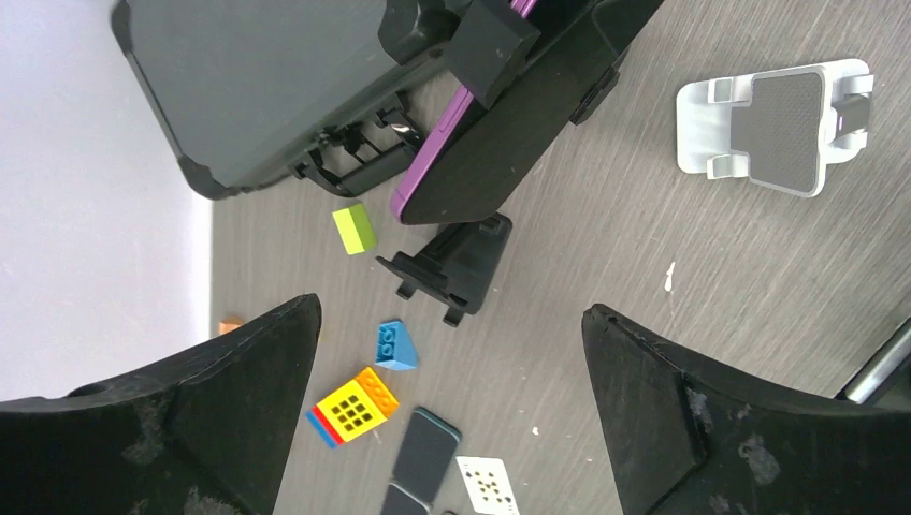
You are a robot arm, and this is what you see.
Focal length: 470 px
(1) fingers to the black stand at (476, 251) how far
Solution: I estimate 12.4 inches.
